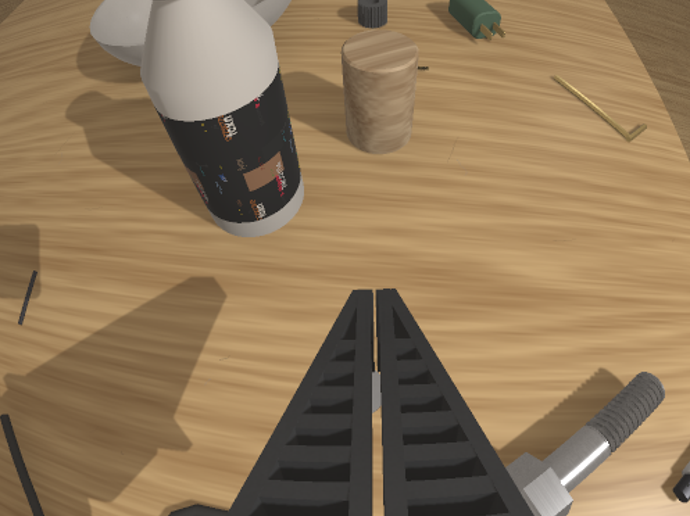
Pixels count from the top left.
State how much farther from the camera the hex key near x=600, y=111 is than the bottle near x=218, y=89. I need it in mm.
~122 millimetres

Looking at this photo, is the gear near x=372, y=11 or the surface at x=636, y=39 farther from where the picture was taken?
the surface at x=636, y=39

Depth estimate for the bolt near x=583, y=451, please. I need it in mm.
~149 millimetres

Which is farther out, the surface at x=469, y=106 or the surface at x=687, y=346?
the surface at x=469, y=106

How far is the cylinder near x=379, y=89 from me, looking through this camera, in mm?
~213 millimetres

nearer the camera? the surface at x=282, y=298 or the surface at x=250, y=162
the surface at x=250, y=162

